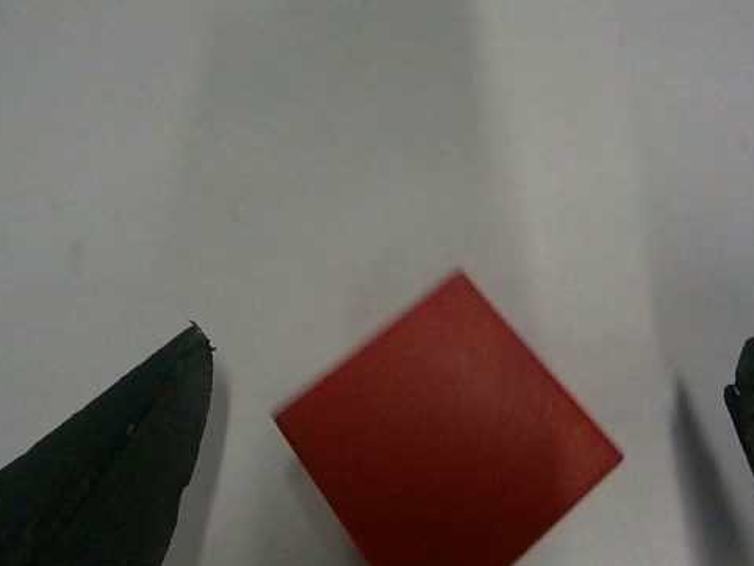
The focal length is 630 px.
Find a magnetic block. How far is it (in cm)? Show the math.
Location: (449, 440)
Endpoints: (345, 527), (546, 369)
Size in pixels = √((546 − 345)² + (527 − 369)²) = 256 px
Actual size ≈ 3.4 cm
Distance = focal length × actual size / size in pixels = 630 × 3.4 / 256 = 8.4 cm
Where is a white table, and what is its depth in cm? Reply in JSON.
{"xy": [216, 57], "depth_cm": 14.2}
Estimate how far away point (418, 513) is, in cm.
8.1
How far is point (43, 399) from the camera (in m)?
0.115
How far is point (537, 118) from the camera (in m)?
0.138
